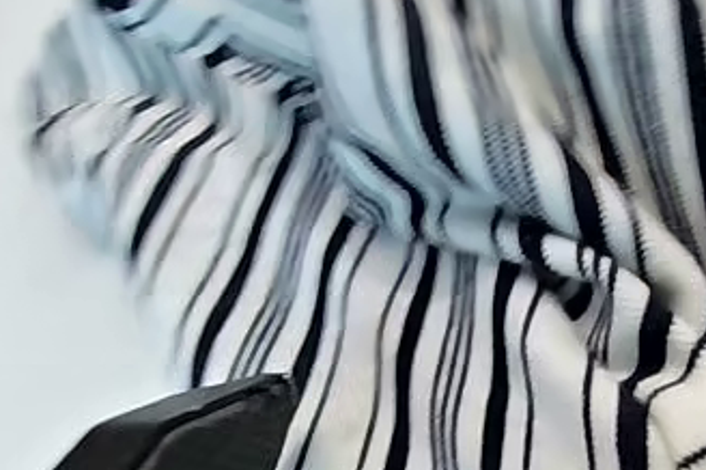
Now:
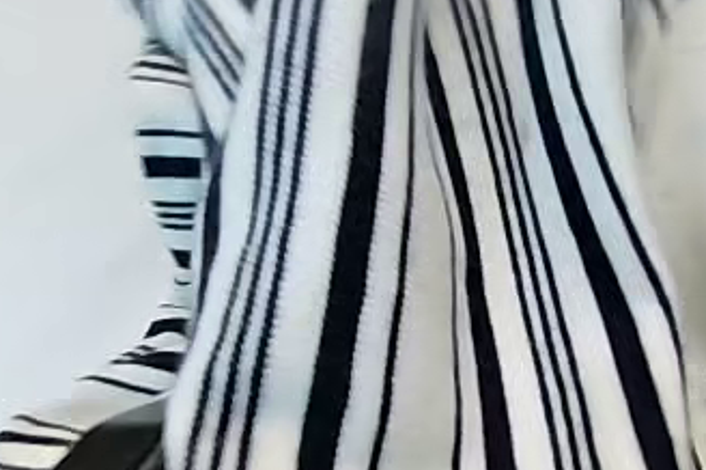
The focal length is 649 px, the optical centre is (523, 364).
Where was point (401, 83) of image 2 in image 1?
moved
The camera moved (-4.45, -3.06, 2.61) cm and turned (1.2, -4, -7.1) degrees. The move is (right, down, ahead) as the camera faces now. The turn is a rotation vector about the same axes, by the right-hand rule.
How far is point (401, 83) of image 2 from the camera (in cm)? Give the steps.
In image 1: it moved, so can't triangulate
Estimated depth ≈ 9.6 cm
